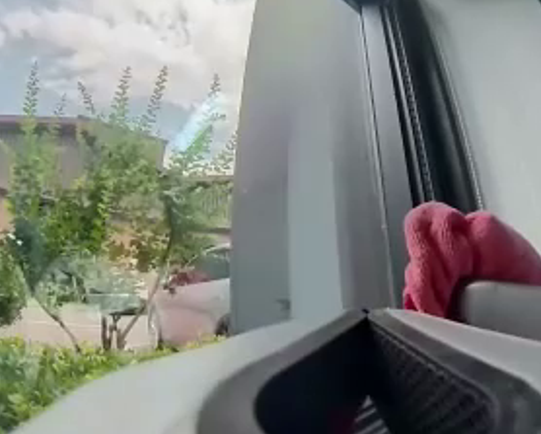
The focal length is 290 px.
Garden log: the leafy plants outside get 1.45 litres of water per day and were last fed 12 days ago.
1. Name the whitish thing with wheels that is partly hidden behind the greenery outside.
A parked car
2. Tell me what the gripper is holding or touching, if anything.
A pink cloth
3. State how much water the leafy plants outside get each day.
The leafy plants outside get 1.45 litres of water per day.
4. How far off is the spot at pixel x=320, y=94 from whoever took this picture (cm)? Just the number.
75.8
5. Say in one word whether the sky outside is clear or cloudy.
Cloudy
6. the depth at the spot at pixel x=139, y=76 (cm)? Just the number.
211.3
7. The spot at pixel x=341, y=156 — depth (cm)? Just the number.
59.3
